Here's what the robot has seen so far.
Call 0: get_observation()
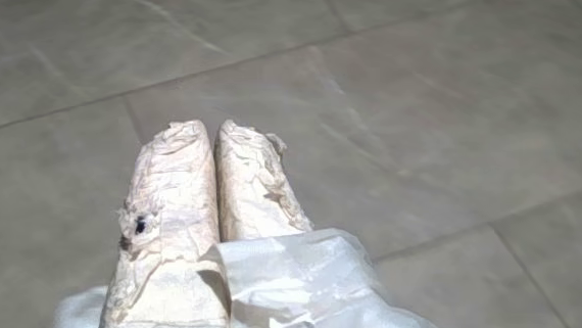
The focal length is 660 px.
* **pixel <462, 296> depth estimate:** 35 inches
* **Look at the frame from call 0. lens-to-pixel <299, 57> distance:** 44 inches
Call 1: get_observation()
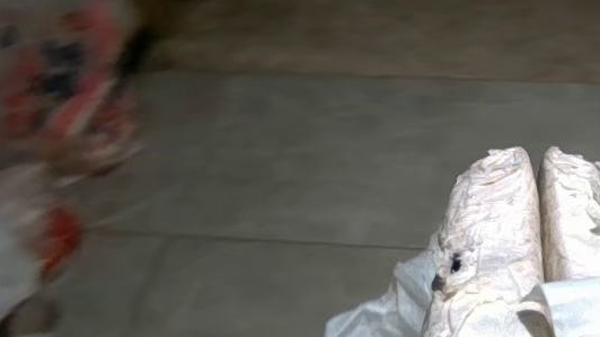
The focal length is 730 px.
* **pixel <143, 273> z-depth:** 45 inches
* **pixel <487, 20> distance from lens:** 54 inches
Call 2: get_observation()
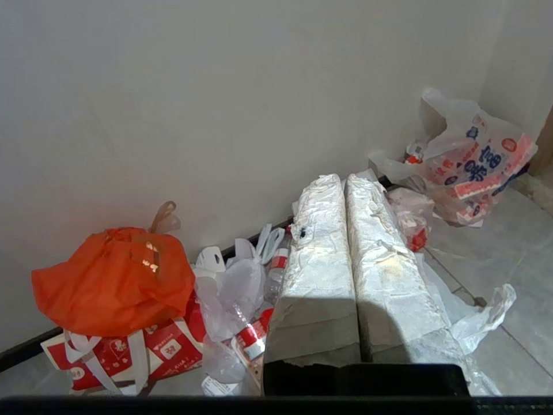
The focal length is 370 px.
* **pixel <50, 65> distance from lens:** 21 inches
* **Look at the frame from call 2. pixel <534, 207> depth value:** 38 inches
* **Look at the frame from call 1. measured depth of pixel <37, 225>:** 45 inches
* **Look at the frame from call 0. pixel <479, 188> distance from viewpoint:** 39 inches
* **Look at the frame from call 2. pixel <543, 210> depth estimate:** 38 inches
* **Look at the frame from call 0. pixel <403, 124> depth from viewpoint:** 42 inches
